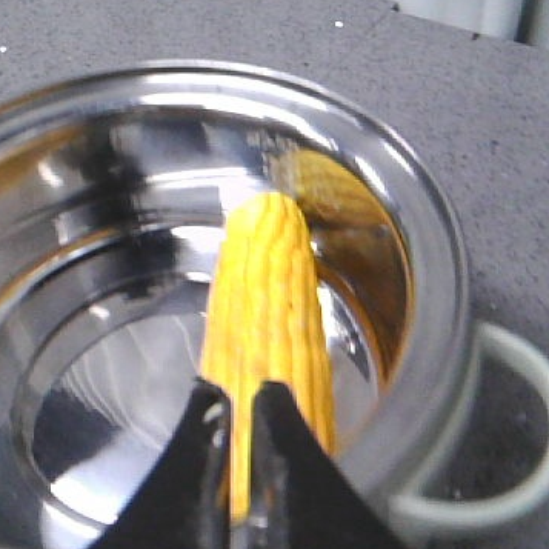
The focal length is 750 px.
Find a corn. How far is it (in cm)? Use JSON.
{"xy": [263, 337], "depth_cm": 26.2}
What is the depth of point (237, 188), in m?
0.341
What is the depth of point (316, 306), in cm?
28.7
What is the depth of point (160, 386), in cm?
35.1
